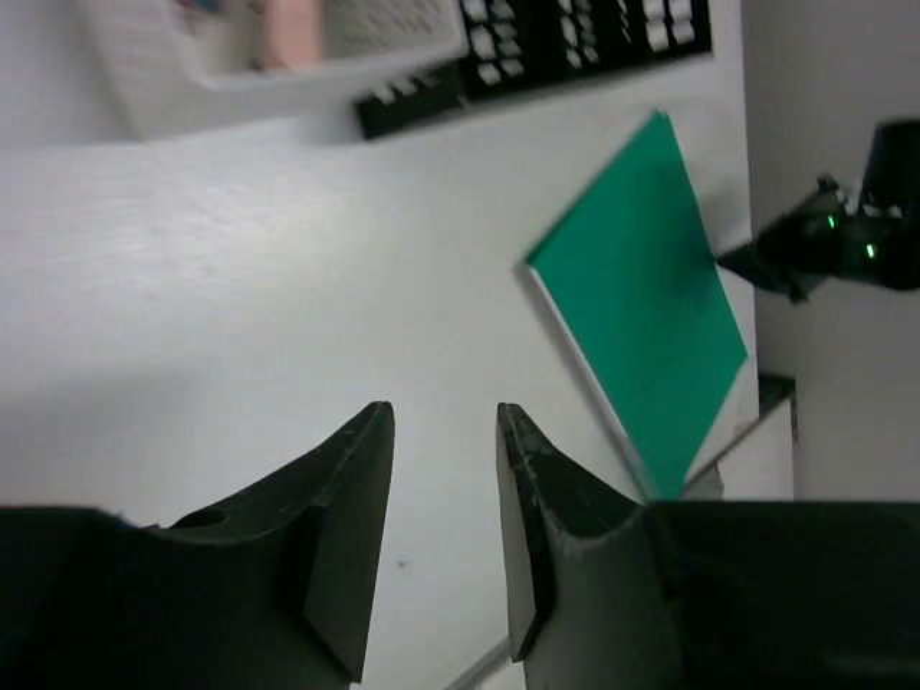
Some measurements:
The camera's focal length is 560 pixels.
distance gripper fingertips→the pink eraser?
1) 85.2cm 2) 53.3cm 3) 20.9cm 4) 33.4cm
3)
